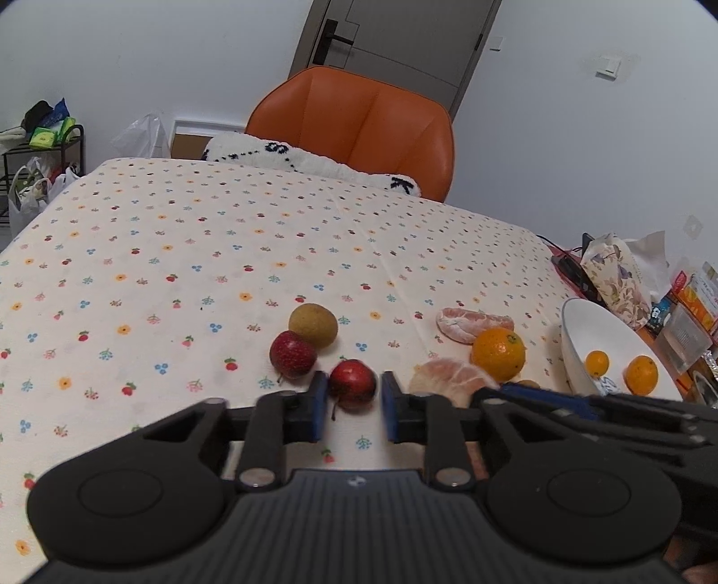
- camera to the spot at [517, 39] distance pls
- about 107.1 cm
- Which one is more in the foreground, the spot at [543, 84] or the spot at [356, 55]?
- the spot at [543, 84]
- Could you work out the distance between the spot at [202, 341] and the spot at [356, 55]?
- about 160.1 cm
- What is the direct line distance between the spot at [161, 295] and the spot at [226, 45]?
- about 151.7 cm
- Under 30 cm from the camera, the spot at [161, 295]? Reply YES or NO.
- YES
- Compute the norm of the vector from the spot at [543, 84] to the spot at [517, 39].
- about 35.4 cm
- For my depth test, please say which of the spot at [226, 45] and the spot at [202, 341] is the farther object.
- the spot at [226, 45]
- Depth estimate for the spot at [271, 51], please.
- about 116.6 cm
